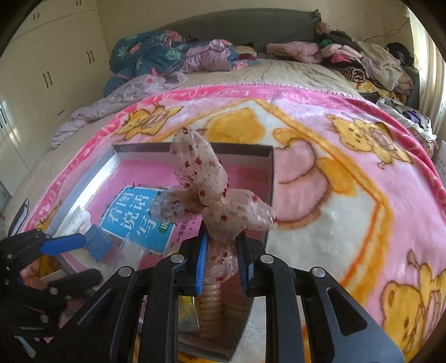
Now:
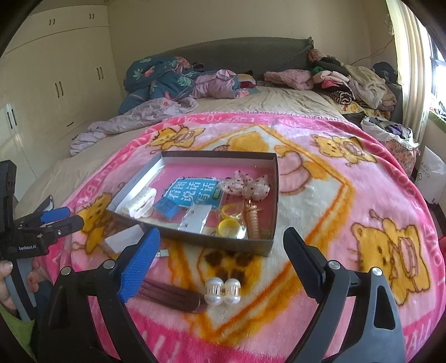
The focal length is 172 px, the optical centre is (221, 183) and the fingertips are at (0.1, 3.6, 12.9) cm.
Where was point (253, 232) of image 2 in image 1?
[210, 321]
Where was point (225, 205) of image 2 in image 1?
[175, 246]
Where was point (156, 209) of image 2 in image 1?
[85, 244]
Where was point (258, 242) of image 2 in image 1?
[210, 352]
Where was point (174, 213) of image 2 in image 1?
[103, 252]
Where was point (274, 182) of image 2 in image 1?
[265, 203]
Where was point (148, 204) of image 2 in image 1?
[82, 231]
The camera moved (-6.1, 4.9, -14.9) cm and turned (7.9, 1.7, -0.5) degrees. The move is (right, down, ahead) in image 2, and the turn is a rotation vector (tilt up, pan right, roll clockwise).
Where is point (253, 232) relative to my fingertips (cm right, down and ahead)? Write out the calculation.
In image 1: (210, 321)
Lens distortion: too large to triangulate
Depth by eye ≈ 23.3 cm
Right of the camera ≈ 4.6 cm
Down from the camera ≈ 7.0 cm
From the fingertips = (right, down, depth) − fingertips = (4.6, 7.0, 23.3) − (0.1, 3.6, 12.9) = (4.5, 3.4, 10.4) cm
If I closed now, would that point be between the fingertips? no
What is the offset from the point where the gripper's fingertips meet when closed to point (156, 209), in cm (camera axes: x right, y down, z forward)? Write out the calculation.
In image 1: (85, 244)
Lens distortion: too large to triangulate
Depth by eye ≈ 28.7 cm
Right of the camera ≈ -11.4 cm
Down from the camera ≈ 4.6 cm
From the fingertips = (right, down, depth) − fingertips = (-11.4, 4.6, 28.7) − (0.1, 3.6, 12.9) = (-11.5, 1.0, 15.8) cm
If I closed now, would that point be between the fingertips? no
